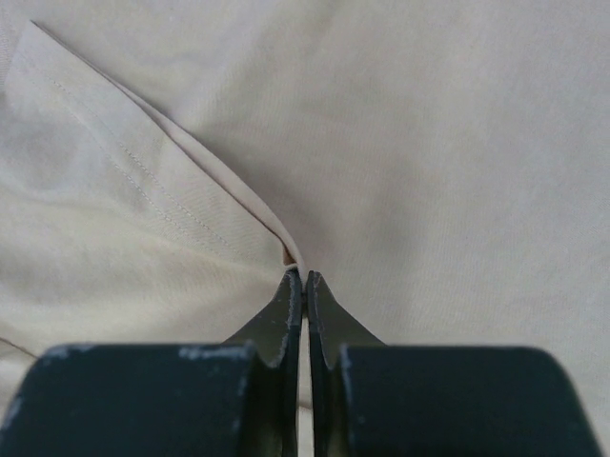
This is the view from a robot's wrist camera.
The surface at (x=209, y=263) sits 0.168 m from the camera.
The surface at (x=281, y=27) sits 0.162 m from the camera.
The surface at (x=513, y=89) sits 0.153 m from the camera.
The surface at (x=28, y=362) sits 0.179 m from the camera.
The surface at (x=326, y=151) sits 0.162 m from the camera.
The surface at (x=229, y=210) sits 0.164 m from the camera.
